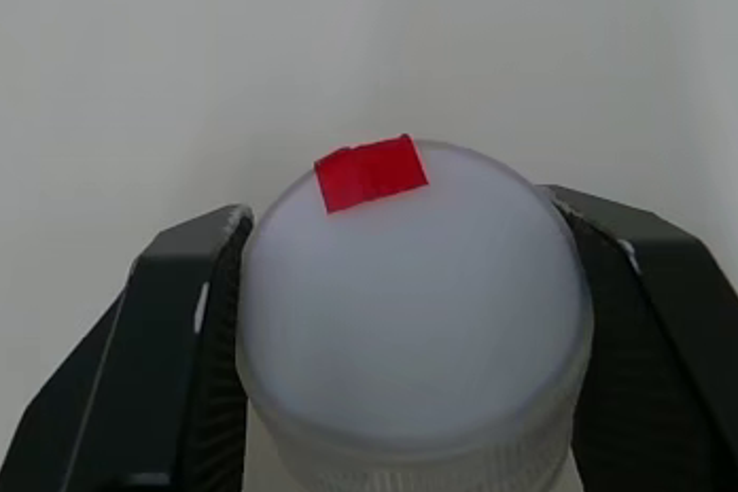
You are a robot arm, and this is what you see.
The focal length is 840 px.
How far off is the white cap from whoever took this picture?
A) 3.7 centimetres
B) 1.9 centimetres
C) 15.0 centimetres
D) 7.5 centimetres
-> D)
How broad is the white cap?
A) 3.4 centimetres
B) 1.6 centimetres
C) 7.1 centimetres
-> A)
